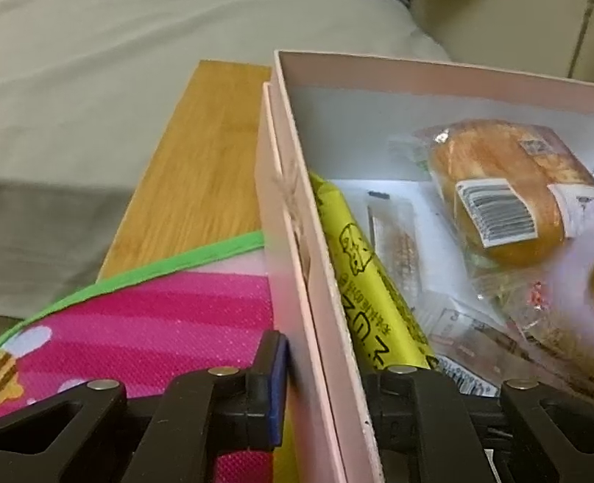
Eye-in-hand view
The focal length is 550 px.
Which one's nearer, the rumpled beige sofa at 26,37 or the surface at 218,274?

The surface at 218,274

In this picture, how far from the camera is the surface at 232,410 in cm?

9.3 centimetres

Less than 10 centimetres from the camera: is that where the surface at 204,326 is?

No

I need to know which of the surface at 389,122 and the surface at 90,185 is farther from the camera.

The surface at 90,185

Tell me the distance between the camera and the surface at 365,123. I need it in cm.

23.2 centimetres

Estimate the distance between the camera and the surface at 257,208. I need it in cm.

25.8 centimetres

